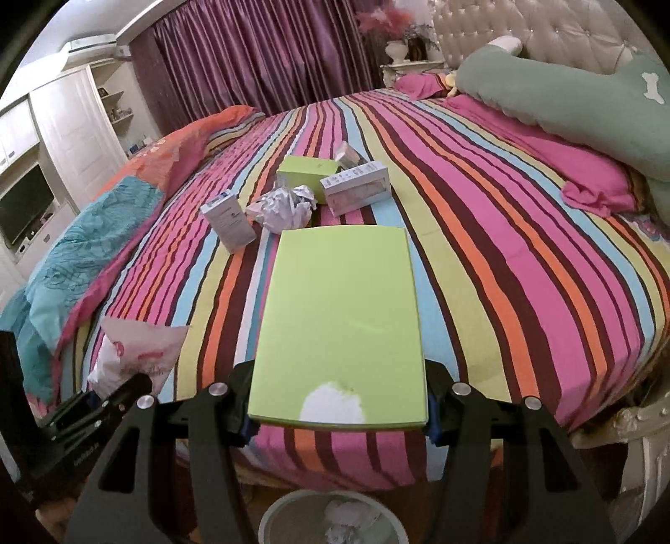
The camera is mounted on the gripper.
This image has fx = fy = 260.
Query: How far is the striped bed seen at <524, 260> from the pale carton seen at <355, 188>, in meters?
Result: 0.210 meters
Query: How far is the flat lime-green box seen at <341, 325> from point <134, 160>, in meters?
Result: 1.159 meters
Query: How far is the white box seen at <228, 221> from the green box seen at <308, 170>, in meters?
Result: 0.127 meters
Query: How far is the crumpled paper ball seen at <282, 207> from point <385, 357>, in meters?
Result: 0.249 meters
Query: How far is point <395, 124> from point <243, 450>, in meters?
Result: 0.706 meters
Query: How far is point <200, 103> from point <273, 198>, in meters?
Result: 2.995 meters
